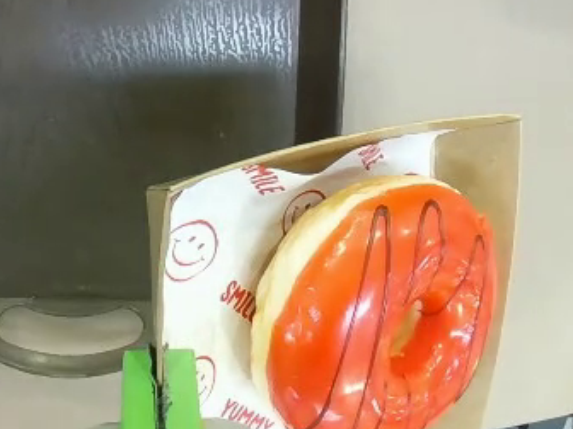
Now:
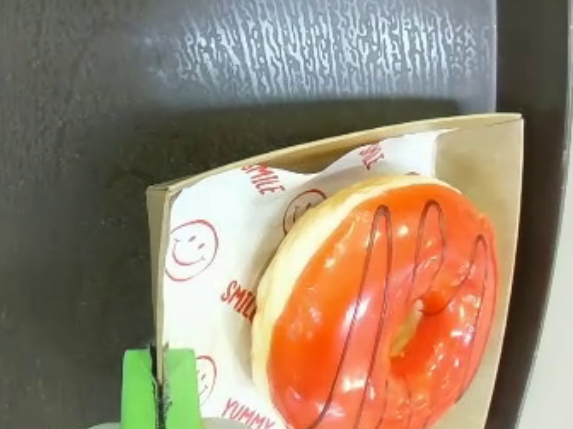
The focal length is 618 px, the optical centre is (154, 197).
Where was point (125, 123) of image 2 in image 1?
[45, 31]
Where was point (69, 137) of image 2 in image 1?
[9, 39]
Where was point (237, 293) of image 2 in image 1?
moved
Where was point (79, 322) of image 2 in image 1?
[8, 169]
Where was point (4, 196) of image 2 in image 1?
out of view
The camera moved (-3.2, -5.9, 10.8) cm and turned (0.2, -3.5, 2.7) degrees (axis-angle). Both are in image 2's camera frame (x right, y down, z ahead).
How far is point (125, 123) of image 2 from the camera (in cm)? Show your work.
Match in image 1: (45, 31)
Lens distortion: too large to triangulate
Estimated depth ~ 20.8 cm
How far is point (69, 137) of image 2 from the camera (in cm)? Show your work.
Match in image 1: (9, 39)
Lens distortion: too large to triangulate
Estimated depth ~ 21.0 cm
